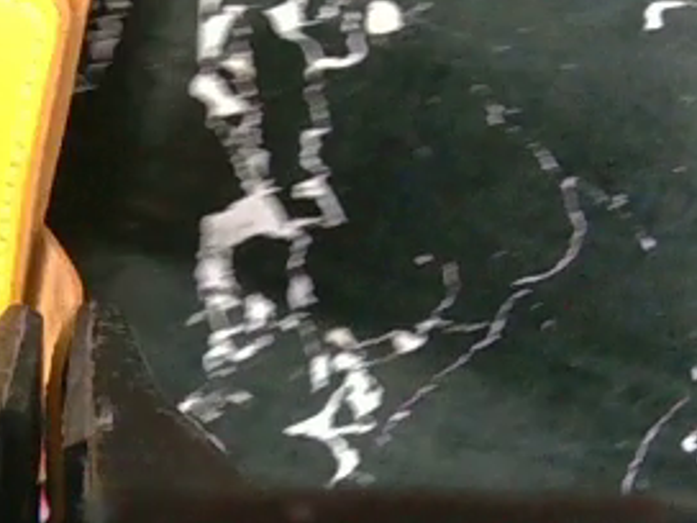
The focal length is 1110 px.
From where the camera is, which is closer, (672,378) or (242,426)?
(672,378)

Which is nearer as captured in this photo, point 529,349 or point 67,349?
point 67,349

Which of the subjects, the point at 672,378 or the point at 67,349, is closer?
the point at 67,349

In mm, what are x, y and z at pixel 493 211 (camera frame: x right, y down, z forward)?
(20, -7, 167)

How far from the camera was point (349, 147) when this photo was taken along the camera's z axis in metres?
0.17

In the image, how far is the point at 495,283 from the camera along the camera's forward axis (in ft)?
0.56

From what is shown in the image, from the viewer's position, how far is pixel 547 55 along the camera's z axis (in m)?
0.15

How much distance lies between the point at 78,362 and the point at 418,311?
0.07 metres

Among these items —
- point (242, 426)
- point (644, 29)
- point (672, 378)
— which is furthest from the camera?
point (242, 426)

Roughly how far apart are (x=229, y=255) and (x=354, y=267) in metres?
0.02

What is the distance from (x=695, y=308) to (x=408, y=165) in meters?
0.04

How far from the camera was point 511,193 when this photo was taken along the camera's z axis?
0.17 metres

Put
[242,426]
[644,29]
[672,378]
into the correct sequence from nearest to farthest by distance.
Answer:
1. [644,29]
2. [672,378]
3. [242,426]

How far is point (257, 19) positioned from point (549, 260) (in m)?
0.05

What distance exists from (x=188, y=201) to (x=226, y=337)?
0.082ft

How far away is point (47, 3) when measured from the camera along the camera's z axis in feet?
0.40

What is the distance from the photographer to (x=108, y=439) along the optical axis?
9.3 cm

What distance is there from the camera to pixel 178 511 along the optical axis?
0.03 meters

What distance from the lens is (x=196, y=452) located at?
0.09 meters

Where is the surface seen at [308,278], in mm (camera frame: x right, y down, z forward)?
(-7, 3, 180)

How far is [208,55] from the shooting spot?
0.17 m

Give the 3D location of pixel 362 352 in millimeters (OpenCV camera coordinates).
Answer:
(1, 14, 183)

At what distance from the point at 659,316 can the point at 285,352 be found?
5.7 cm
